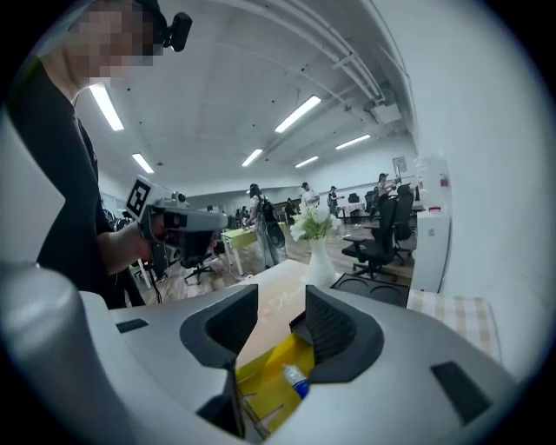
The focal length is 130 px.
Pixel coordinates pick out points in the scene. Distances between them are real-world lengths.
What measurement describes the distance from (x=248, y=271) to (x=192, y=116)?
12.784 ft

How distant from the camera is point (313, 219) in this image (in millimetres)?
368

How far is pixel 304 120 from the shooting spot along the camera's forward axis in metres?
3.125

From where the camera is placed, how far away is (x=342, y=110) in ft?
8.867

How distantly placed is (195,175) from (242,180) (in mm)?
1859

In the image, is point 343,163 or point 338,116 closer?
point 338,116

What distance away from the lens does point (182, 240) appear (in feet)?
0.663

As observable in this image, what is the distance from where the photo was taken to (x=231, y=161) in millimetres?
4982

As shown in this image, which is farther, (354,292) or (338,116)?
(338,116)

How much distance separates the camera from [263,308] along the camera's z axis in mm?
408

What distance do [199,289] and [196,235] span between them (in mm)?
2334

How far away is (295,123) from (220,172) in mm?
3277

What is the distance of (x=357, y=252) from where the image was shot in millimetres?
1277

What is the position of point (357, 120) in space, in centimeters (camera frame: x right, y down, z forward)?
(248.8, -312.4, 307.3)

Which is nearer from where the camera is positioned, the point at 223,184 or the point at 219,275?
the point at 219,275

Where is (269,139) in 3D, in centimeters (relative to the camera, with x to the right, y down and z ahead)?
(-25.7, -291.2, 421.4)

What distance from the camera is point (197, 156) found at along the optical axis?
425.1 centimetres
